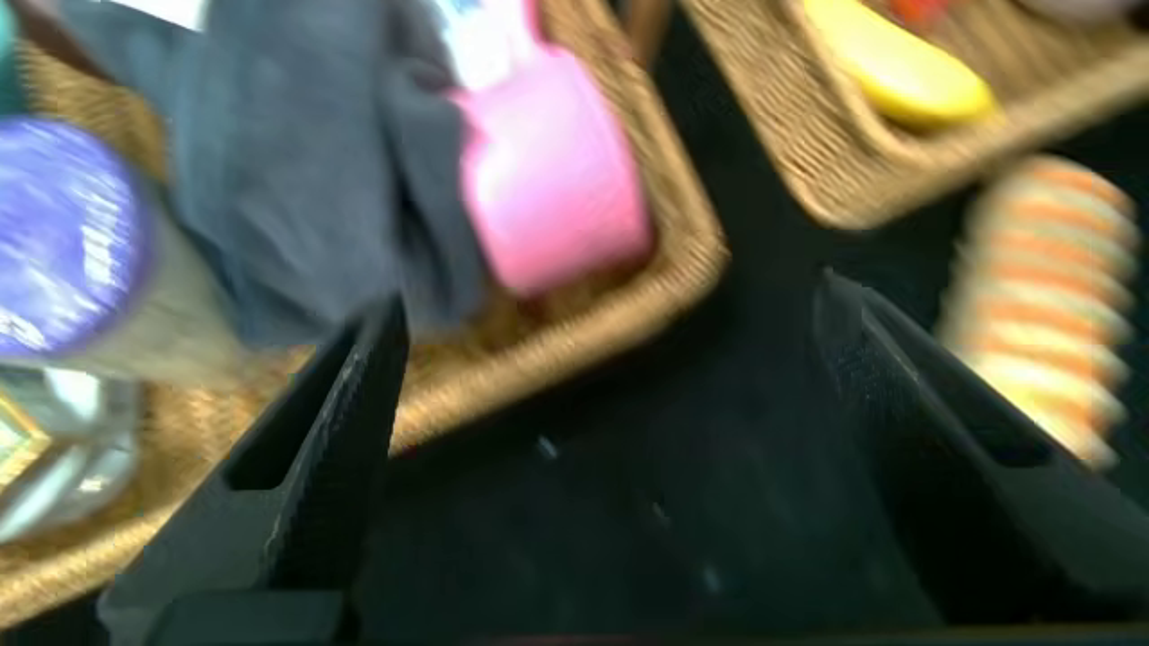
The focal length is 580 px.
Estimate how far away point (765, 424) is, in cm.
26.4
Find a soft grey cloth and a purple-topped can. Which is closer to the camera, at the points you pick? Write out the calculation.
Soft grey cloth: at (316, 124), depth: about 17.9 cm
Purple-topped can: at (78, 248), depth: about 14.7 cm
Comparison: 14.7 < 17.9
Closer to the camera: purple-topped can
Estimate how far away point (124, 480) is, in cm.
24.0
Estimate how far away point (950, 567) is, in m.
0.08
